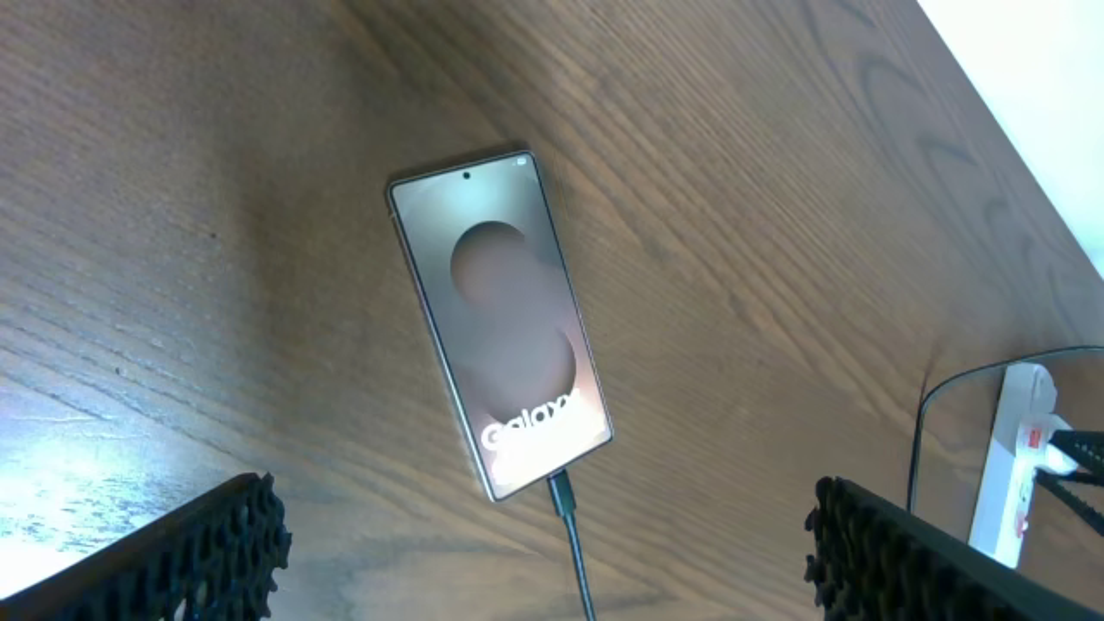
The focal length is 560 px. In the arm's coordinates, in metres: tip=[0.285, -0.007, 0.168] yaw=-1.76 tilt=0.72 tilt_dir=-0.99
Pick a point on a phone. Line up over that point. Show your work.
Phone: pixel (470, 209)
Where the gripper would land: (339, 392)
Offset right in the picture ≈ 0.055 m
Offset up in the picture ≈ 0.085 m
Picture right, in the arm's axes = (cos(yaw), sin(yaw)) = (cos(-1.76), sin(-1.76)) = (-0.188, -0.982)
Picture up, in the arm's axes = (-sin(yaw), cos(yaw)) = (0.982, -0.188)
Move = offset right × picture right + offset up × picture up = 0.055 × (-0.188, -0.982) + 0.085 × (0.982, -0.188) = (0.073, -0.070) m
New position = tip + move = (0.285, -0.007) + (0.073, -0.070) = (0.358, -0.077) m
Distance to move = √(0.073² + (-0.070)²) = 0.101 m
Already lined up (within 0.02 m)? 0.101 ≥ 0.02, so no
